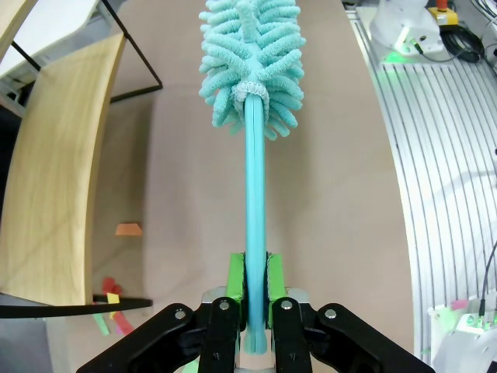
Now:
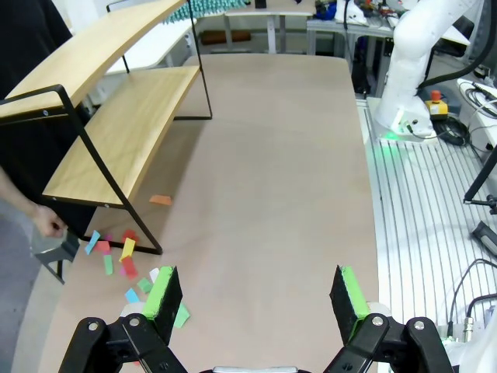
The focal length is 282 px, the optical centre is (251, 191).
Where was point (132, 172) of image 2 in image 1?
[75, 257]
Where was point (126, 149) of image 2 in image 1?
[57, 215]
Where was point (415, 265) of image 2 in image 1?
[444, 230]
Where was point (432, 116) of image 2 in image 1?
[440, 27]
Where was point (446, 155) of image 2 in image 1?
[462, 77]
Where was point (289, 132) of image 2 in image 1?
hidden
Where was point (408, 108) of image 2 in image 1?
[414, 24]
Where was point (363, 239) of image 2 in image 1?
[392, 241]
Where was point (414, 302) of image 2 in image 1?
[444, 276]
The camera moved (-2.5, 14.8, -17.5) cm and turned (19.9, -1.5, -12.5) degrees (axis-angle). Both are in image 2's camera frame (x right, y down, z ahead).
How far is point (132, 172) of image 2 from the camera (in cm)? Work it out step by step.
Same point in image 1: (75, 257)
Lens distortion: too large to triangulate
Depth by eye: about 41.6 cm
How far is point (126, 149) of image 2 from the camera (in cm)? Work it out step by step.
Same point in image 1: (57, 215)
Lens distortion: too large to triangulate
Depth by eye: about 44.9 cm
